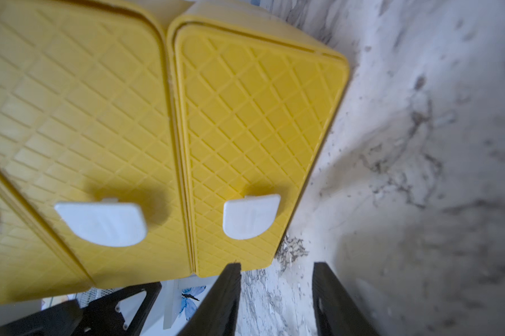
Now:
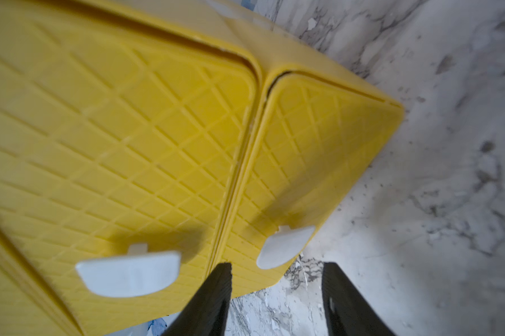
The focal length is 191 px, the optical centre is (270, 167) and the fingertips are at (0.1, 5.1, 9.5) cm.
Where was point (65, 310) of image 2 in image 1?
[72, 255]
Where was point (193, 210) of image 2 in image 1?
[147, 168]
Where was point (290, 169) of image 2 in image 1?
[229, 129]
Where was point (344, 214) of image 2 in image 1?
[315, 187]
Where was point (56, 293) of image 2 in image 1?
[59, 237]
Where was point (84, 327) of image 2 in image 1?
[91, 275]
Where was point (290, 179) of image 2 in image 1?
[234, 141]
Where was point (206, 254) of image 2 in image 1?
[178, 218]
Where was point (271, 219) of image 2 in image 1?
[231, 185]
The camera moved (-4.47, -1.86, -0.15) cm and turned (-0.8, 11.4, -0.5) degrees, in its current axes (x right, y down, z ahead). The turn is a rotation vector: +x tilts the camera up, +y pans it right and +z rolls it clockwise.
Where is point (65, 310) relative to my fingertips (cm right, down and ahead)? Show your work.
Match in image 1: (72, 255)
Lens distortion: small
Corrected for the turn = (72, 255) rotated by (0.8, -11.4, 0.5) degrees = (-28, 274)
Disparity in x = -28 - 65 = -93 px
Pixels from centre = -28 - 270 = -298 px
Depth = (focal length · move right - pixels from centre · move ahead) / disparity = (191 · (-4.47) - (-298) · (-0.15)) / (-93) = (-853.77 - 44.7) / (-93) = -898.47 / (-93) = 9.7 cm
Right of the camera ≈ -10.4 cm
Down from the camera ≈ 6.8 cm
From the fingertips = (right, down, depth) - fingertips = (-10.4, 6.8, 9.7) - (0.1, 5.1, 9.5) = (-10.5, 1.7, 0.2) cm
Between the fingers? no
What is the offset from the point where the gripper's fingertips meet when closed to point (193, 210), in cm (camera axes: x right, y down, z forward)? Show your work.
Match in image 1: (147, 168)
Lens distortion: small
Corrected for the turn = (147, 168) rotated by (0.8, -11.4, 0.5) degrees = (84, 164)
Disparity in x = 84 - 193 = -109 px
Pixels from centre = 84 - 270 = -186 px
Depth = (focal length · move right - pixels from centre · move ahead) / disparity = (191 · (-4.47) - (-186) · (-0.15)) / (-109) = (-853.77 - 27.9) / (-109) = -881.67 / (-109) = 8.1 cm
Right of the camera = (x - centre x) · depth / focal length = (193 - 270) · 8.1 / 191 = -3.3 cm
Down from the camera = (y - centre y) · depth / focal length = (210 - 167) · 8.1 / 191 = 1.8 cm
From the fingertips = (right, down, depth) - fingertips = (-3.3, 1.8, 8.1) - (0.1, 5.1, 9.5) = (-3.4, -3.3, -1.4) cm
Between the fingers? no
